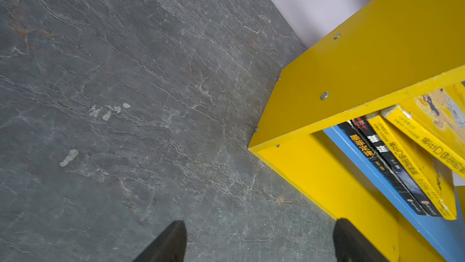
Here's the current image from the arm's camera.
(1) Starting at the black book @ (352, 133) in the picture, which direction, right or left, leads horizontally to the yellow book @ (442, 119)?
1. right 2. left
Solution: 1.
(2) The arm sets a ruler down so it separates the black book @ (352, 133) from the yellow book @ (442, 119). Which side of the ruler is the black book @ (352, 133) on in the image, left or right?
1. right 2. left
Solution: 2.
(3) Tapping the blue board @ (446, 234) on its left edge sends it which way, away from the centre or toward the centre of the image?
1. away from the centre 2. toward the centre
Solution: 1.
